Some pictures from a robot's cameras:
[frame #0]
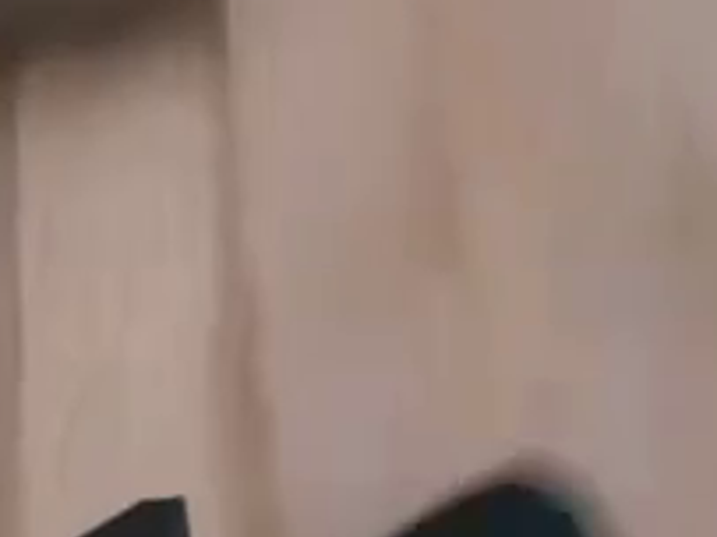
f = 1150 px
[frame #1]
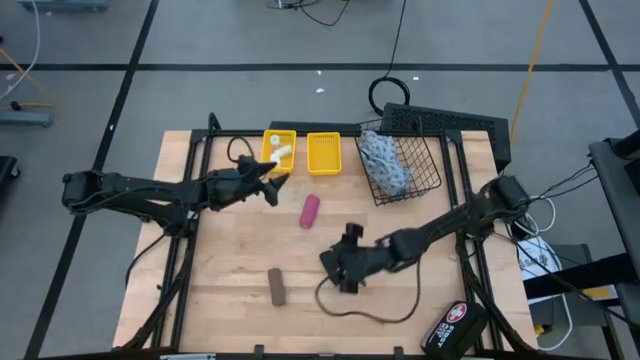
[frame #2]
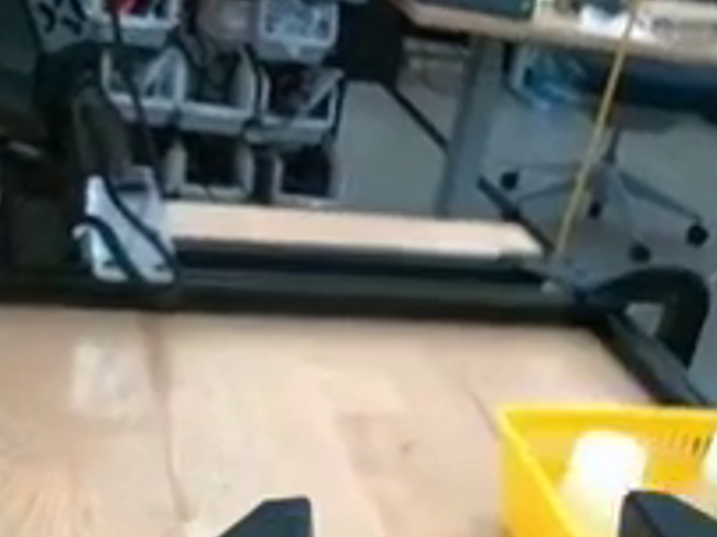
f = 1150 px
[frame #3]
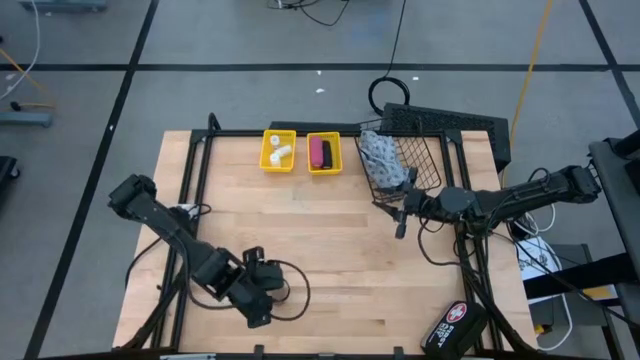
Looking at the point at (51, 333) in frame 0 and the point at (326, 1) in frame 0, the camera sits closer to the point at (51, 333) in frame 0.
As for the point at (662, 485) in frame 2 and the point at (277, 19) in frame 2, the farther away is the point at (277, 19) in frame 2.
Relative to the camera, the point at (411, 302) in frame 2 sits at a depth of 74.6 centimetres.
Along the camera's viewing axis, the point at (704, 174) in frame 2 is 396.2 centimetres out.
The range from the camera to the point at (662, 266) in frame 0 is 24.5 centimetres.
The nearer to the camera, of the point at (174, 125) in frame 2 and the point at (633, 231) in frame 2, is the point at (174, 125) in frame 2.
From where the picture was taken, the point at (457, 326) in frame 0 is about 23.5 centimetres away.
